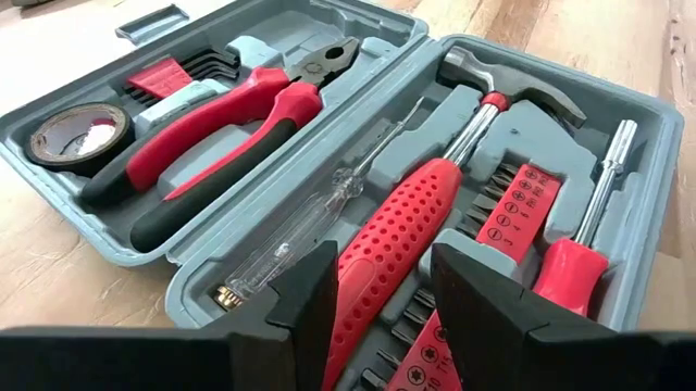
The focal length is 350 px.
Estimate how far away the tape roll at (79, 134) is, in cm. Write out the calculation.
True size ≈ 4.1 cm
Edge pixels: (45, 167), (119, 107)
Apparent size = √((119 - 45)² + (167 - 107)²) = 95 px
Distance from the camera = focal length · true size / apparent size = 350 · 4.1 / 95 = 15.1 cm
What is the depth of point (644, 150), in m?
0.165
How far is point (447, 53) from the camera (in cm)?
20.3
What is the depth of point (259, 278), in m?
0.121
